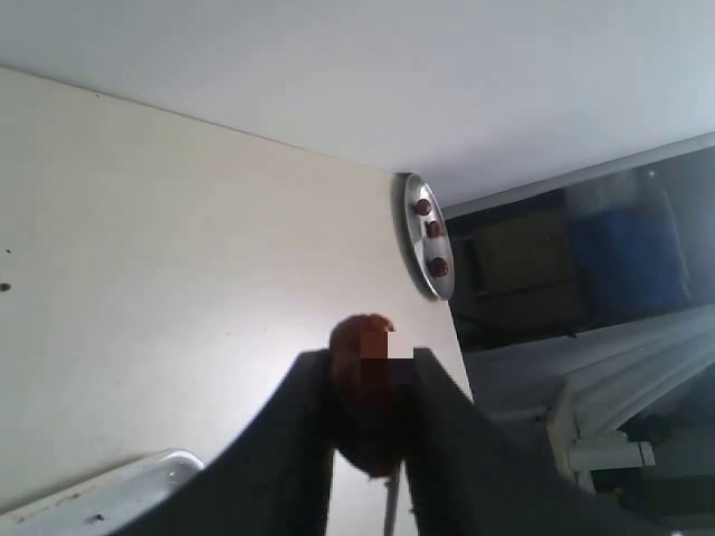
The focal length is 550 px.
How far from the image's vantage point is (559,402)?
1.878 m

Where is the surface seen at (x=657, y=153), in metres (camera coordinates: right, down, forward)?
(0.675, -0.201, 1.243)

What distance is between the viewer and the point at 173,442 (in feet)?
1.032

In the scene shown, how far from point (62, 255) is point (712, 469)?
2.249 meters

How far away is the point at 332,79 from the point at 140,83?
138 mm

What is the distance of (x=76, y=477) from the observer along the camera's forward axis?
0.258 m

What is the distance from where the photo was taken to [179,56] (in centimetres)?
31.6

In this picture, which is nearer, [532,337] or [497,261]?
[532,337]

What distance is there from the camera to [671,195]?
106.99 inches

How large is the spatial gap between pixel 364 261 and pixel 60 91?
0.385 metres

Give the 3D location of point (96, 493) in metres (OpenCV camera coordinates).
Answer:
(-0.121, 0.117, 0.260)

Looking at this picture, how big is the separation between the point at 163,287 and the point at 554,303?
3136mm

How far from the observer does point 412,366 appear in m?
0.105

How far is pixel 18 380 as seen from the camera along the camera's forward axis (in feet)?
0.806

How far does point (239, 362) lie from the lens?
385mm

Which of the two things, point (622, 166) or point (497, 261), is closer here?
point (622, 166)

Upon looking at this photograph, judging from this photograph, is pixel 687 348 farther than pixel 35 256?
Yes
